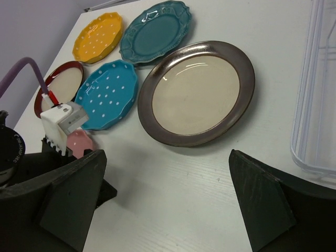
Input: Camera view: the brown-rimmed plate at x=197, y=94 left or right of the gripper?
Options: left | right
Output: right
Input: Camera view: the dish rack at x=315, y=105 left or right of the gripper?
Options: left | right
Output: right
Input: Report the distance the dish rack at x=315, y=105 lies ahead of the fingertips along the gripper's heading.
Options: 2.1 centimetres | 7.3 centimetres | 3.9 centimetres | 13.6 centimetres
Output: 13.6 centimetres
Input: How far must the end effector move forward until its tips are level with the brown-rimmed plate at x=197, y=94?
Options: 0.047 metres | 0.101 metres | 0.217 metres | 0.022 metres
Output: 0.217 metres
